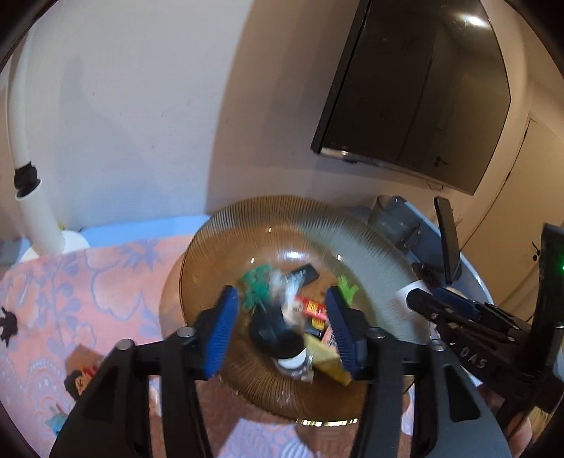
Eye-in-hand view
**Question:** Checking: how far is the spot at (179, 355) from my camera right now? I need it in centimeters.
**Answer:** I'd say 6.1 centimeters.

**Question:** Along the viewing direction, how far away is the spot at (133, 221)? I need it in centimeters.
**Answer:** It's 28.3 centimeters away.

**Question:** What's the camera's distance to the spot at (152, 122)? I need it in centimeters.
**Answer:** I'd estimate 20.8 centimeters.

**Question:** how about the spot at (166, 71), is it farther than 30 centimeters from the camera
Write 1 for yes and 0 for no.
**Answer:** 0

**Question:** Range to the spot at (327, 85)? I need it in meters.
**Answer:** I'd estimate 0.268 meters.

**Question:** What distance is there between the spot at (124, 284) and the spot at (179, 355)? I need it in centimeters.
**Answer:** Straight line: 19.1 centimeters.

